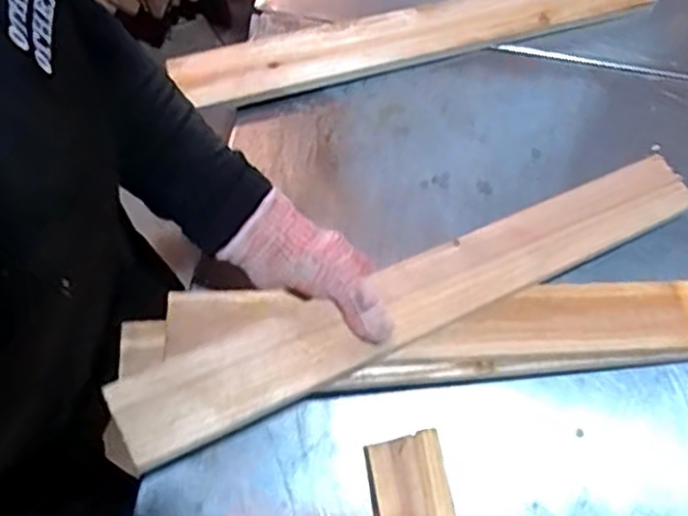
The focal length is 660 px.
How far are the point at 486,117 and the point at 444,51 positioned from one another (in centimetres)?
8.0

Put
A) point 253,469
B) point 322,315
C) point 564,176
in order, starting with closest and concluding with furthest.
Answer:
point 322,315
point 253,469
point 564,176

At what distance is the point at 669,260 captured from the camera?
23.79 inches

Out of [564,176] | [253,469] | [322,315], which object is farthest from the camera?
[564,176]

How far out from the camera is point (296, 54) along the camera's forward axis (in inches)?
25.21

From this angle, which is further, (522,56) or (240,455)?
(522,56)

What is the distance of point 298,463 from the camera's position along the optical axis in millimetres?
537

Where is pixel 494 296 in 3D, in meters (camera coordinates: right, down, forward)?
(0.115, 0.029, 0.498)

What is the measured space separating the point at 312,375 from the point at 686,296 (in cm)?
31.6

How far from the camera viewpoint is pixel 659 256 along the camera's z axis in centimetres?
59.7

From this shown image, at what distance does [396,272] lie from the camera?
498 millimetres

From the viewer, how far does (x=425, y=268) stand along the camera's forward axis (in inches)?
19.88

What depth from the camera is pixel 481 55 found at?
0.656 m

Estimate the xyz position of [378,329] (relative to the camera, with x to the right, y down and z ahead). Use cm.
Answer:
(2.4, 5.1, 46.4)

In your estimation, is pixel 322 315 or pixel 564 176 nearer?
pixel 322 315

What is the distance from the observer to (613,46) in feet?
2.117

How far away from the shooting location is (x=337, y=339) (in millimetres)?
469

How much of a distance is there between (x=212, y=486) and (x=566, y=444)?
0.959ft

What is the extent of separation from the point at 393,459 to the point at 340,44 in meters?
0.384

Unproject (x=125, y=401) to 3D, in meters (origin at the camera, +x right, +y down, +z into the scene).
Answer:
(-0.140, 0.092, 0.436)

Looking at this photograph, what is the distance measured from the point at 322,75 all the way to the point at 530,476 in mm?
407

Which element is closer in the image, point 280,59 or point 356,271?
point 356,271

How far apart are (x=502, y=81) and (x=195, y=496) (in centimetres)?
46.7
